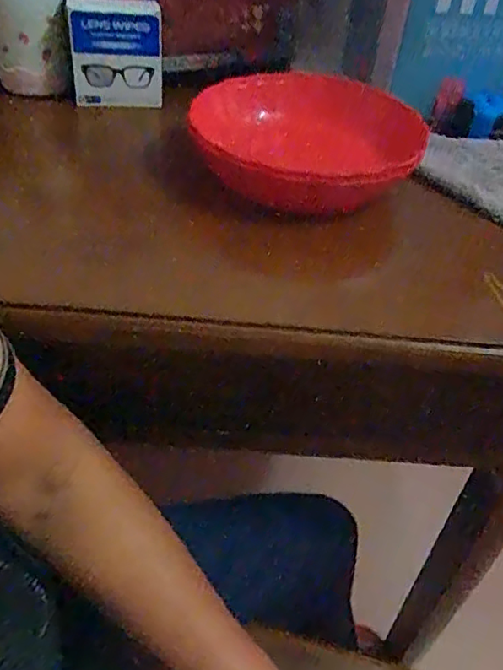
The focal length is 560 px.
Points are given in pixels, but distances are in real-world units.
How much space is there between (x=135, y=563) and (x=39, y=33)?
528mm

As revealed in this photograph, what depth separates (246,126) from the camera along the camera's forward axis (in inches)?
22.37

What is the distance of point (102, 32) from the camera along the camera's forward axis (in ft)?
1.855

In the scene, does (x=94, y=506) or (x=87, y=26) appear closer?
(x=94, y=506)

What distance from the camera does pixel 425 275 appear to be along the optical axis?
596mm

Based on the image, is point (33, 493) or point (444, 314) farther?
point (444, 314)

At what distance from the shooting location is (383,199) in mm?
579

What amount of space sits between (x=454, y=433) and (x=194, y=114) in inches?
14.38

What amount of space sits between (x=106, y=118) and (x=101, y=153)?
0.131ft

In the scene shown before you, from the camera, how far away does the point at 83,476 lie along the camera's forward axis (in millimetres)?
383

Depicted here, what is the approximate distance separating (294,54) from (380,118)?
8.99 inches

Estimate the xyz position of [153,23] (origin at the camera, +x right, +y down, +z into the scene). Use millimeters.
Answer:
(-102, -323, 563)

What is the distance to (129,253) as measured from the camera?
69.6 cm

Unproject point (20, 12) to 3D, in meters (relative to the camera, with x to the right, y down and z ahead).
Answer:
(-0.239, -0.335, 0.568)

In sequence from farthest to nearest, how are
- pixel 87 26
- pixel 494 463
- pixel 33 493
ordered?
pixel 87 26
pixel 494 463
pixel 33 493

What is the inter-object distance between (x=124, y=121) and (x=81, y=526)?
436mm

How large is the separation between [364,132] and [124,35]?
27.0 cm

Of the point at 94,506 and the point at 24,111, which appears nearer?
the point at 94,506

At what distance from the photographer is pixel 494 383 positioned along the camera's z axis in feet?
1.383

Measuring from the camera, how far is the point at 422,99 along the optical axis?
67.6 cm

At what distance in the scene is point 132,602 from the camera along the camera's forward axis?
0.379 meters

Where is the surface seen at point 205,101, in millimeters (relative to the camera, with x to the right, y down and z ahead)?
(-43, -216, 507)

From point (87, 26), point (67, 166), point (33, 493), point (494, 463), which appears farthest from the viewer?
point (67, 166)
